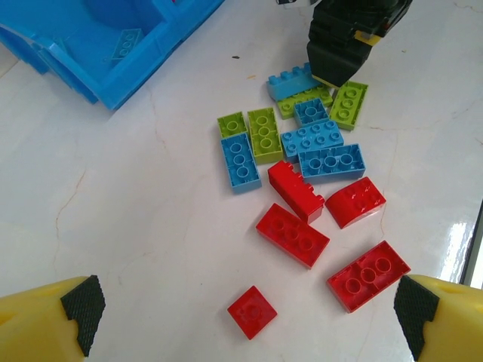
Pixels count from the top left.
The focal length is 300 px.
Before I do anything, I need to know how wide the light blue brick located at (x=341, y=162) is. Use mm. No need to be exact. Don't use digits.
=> Thirty-five millimetres
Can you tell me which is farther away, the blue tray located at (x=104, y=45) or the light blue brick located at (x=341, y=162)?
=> The blue tray
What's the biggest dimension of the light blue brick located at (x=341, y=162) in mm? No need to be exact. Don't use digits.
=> Sixty-three millimetres
